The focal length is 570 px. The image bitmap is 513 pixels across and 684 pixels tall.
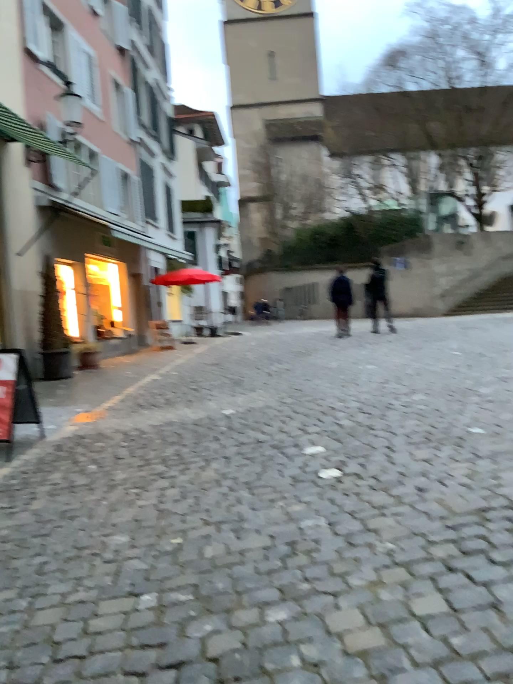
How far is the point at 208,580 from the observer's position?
103 inches

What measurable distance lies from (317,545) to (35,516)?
6.47 ft

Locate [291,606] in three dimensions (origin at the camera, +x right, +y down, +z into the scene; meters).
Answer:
(0.15, 1.11, 2.30)

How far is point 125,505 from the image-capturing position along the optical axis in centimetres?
368

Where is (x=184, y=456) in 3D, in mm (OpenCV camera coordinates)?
(-569, 980, 4531)

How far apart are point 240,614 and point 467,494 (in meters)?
1.50

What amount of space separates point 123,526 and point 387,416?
2483mm

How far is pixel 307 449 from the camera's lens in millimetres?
4305

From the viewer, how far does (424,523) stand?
2848 millimetres

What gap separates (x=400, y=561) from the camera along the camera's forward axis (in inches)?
99.4

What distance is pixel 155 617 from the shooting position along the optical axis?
2375 millimetres

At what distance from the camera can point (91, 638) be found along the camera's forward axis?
229 cm

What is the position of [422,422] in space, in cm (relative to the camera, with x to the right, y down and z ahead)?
(134, 71, 455)

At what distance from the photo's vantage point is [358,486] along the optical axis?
3445 millimetres

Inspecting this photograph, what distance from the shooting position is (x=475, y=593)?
2217 mm
